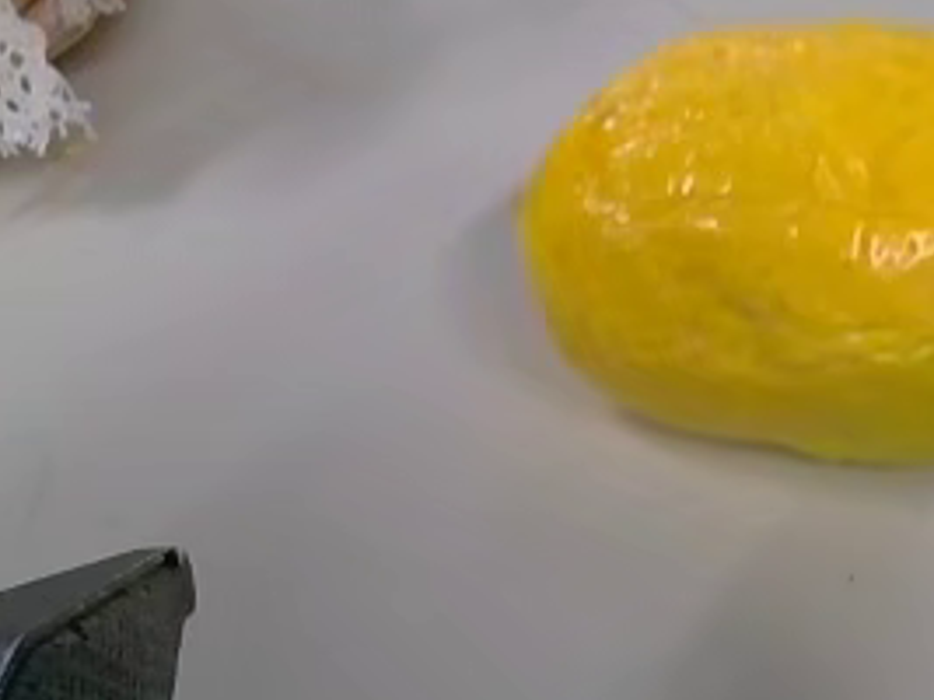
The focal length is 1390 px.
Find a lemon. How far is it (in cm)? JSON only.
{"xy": [844, 236], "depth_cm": 15.5}
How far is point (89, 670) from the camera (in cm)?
8.2
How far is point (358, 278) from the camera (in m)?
0.209
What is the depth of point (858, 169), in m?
0.158
